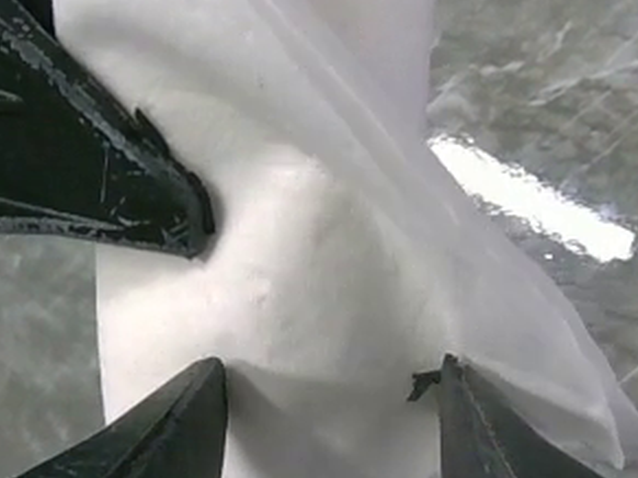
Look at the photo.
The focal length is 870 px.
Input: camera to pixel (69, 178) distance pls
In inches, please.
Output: 5.9 in.
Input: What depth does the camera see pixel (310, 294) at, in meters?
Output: 0.141 m.
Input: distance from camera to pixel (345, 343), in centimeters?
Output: 14.1 cm.
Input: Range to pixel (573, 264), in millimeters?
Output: 316 mm.
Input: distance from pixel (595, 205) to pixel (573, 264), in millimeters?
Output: 24 mm.
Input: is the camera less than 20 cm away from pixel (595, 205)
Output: No.
